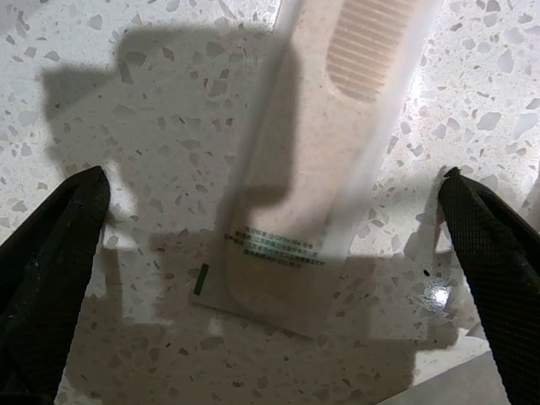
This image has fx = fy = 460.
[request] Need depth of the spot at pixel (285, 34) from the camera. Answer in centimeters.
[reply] 11.7 cm
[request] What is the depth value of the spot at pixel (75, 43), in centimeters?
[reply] 11.6 cm
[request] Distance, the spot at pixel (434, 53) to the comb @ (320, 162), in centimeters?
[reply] 4.0 cm
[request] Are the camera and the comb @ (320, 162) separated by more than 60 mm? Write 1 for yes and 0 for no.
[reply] 1
